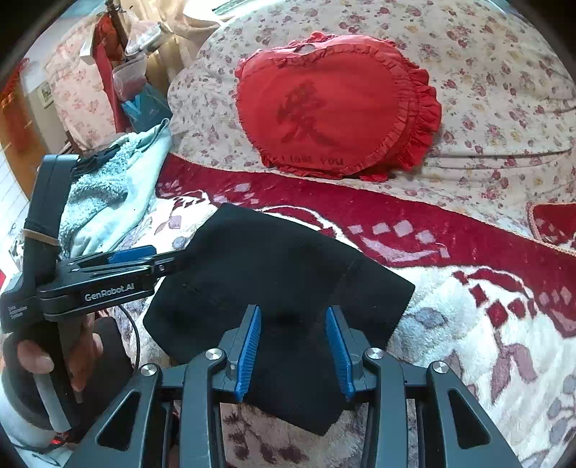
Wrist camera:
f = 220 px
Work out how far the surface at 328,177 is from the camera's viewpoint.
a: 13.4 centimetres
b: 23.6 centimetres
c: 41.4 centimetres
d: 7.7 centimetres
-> c
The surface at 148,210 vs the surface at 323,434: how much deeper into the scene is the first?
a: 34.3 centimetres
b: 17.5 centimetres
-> a
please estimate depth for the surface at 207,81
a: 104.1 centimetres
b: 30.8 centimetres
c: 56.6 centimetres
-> c
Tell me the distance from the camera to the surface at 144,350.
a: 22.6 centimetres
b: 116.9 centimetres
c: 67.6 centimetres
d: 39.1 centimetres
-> a
